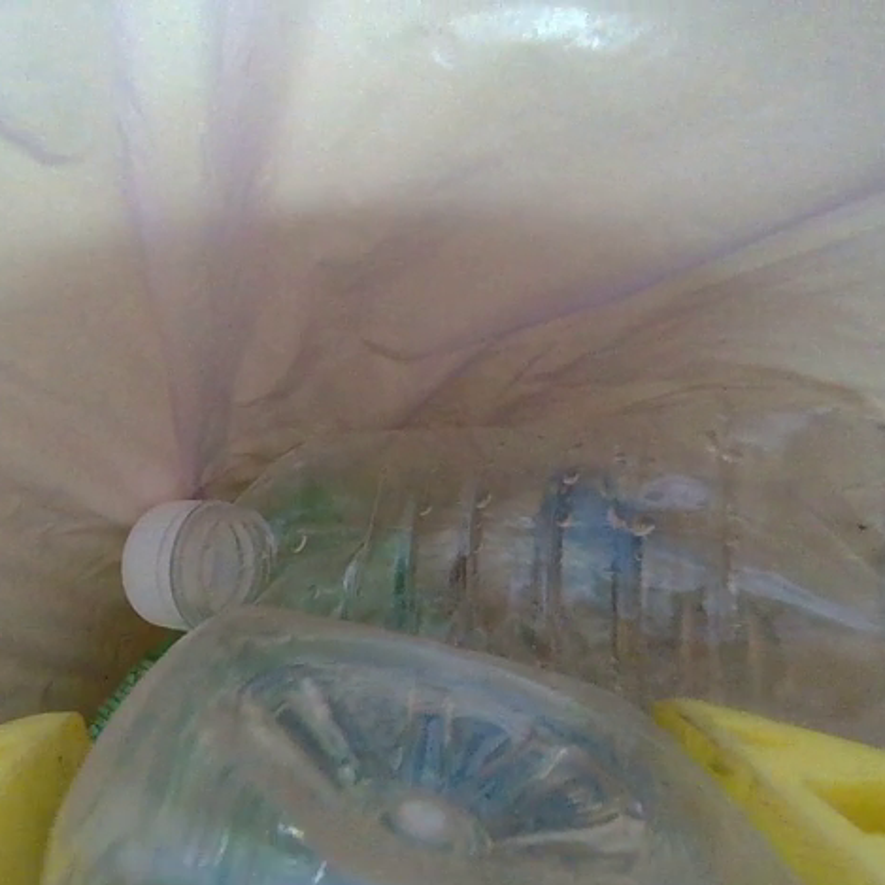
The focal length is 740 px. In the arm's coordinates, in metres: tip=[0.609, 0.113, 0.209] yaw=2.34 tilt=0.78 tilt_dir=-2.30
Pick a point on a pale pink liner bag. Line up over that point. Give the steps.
Pale pink liner bag: at (31, 283)
Going straight down, the gripper lands at: (368, 742)
Offset right in the picture ≈ -0.044 m
Offset up in the picture ≈ 0.061 m
Picture right, in the arm's axes = (cos(yaw), sin(yaw)) = (cos(2.34), sin(2.34)) = (-0.696, 0.718)
Picture up, in the arm's axes = (-sin(yaw), cos(yaw)) = (-0.718, -0.696)
Move = offset right × picture right + offset up × picture up = -0.044 × (-0.696, 0.718) + 0.061 × (-0.718, -0.696) = (-0.013, -0.074) m
Goal = tip + move = (0.609, 0.113) + (-0.013, -0.074) = (0.596, 0.039) m
Distance to move = √((-0.013)² + (-0.074)²) = 0.075 m
Lined up already (within 0.02 m)? 0.075 ≥ 0.02, so no
